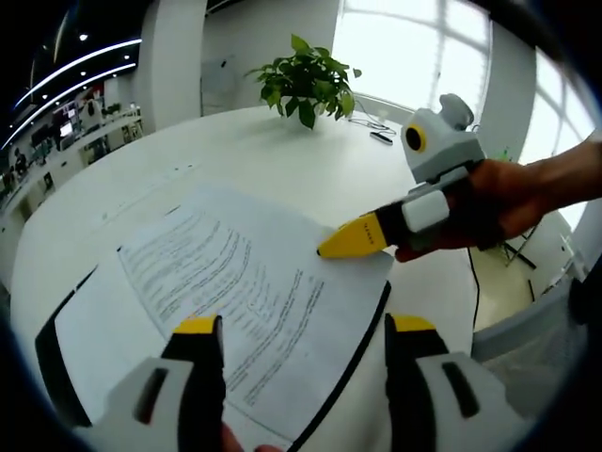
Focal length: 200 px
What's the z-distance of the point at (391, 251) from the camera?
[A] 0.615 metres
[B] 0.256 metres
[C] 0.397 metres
B
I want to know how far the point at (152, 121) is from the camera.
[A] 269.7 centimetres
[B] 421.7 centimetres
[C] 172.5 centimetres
C
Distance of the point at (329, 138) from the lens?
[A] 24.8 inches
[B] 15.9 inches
A
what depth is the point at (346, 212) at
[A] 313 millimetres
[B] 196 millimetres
A
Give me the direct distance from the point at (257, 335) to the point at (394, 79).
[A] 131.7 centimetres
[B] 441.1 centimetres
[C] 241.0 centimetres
C
